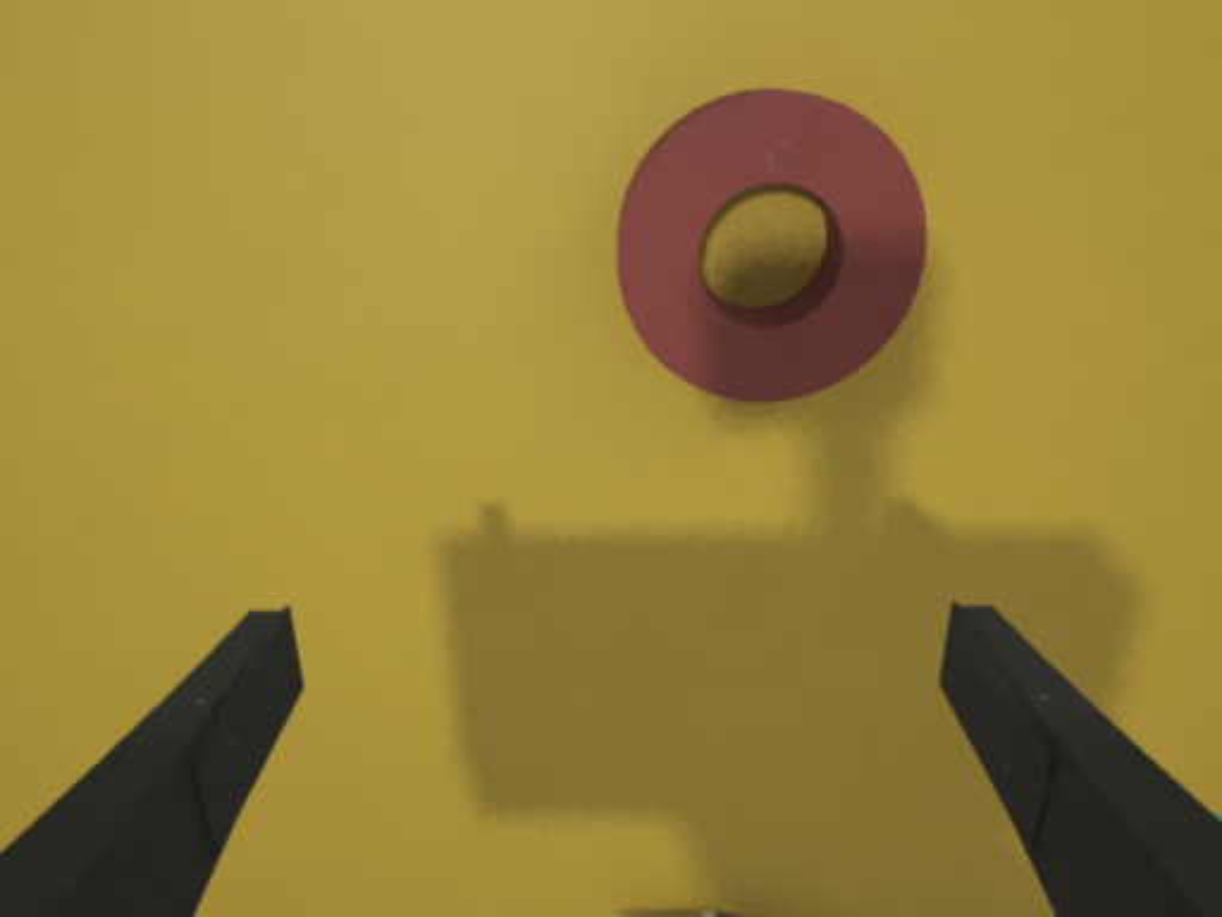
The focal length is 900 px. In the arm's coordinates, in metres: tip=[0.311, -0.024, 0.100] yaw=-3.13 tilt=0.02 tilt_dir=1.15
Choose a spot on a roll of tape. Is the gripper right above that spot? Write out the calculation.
Roll of tape: at (848, 271)
Going straight down, the gripper lands at: (621, 367)
Error right in the picture ≈ 0.050 m
Error up in the picture ≈ 0.028 m
Picture right, in the arm's axes = (cos(yaw), sin(yaw)) = (cos(-3.13), sin(-3.13)) = (-1.000, -0.012)
Picture up, in the arm's axes = (-sin(yaw), cos(yaw)) = (0.012, -1.000)
Move = error right × picture right + error up × picture up = 0.050 × (-1.000, -0.012) + 0.028 × (0.012, -1.000) = (-0.050, -0.029) m
Target = tip + move = (0.311, -0.024) + (-0.050, -0.029) = (0.261, -0.053) m
Length of the move = √((-0.050)² + (-0.029)²) = 0.058 m
Lined up (within 0.02 m)? 0.058 ≥ 0.02, so no
